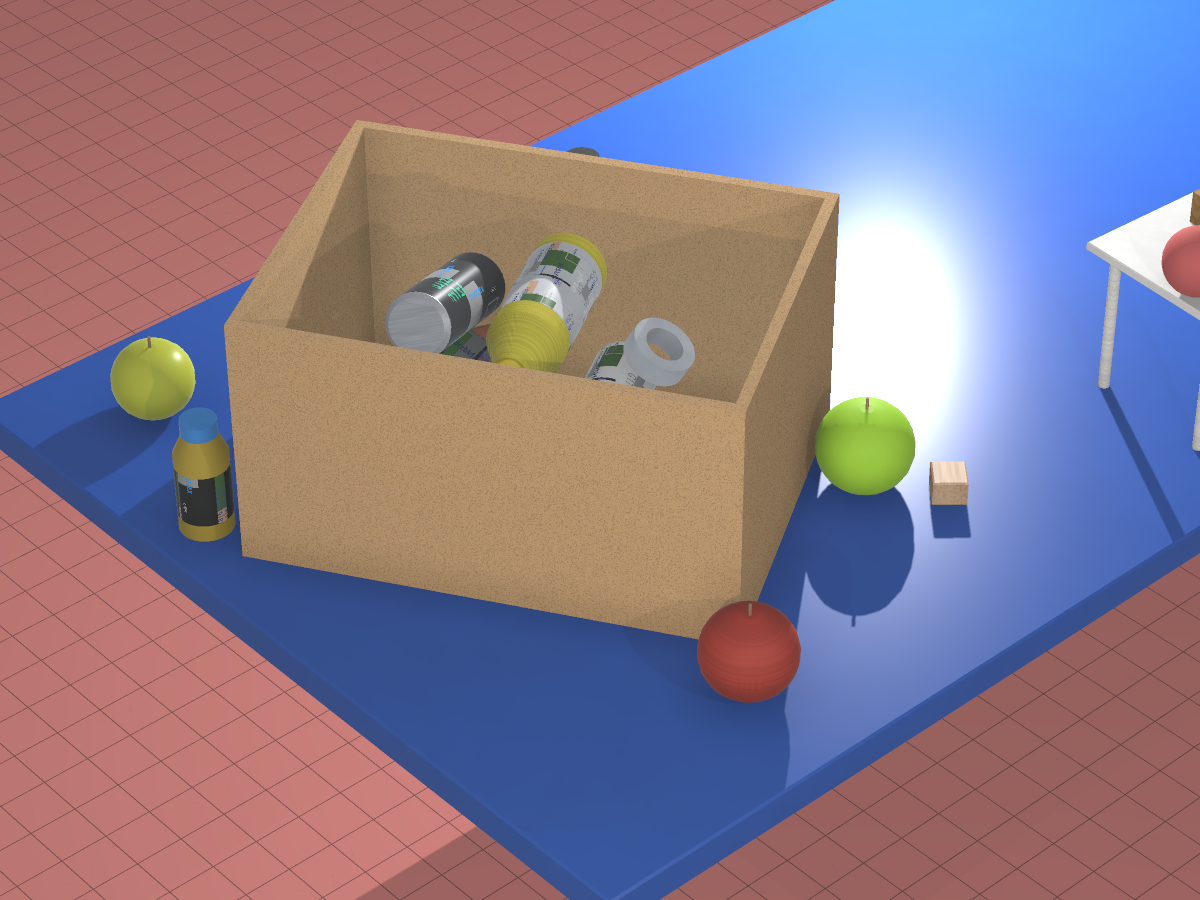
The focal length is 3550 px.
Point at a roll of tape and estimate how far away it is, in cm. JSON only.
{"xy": [652, 363], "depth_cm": 271.4}
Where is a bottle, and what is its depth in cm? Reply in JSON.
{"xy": [547, 304], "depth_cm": 273.2}
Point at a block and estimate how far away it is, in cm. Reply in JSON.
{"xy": [948, 483], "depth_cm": 281.1}
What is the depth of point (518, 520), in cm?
267.5
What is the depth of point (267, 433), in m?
2.694
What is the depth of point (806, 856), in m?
3.653
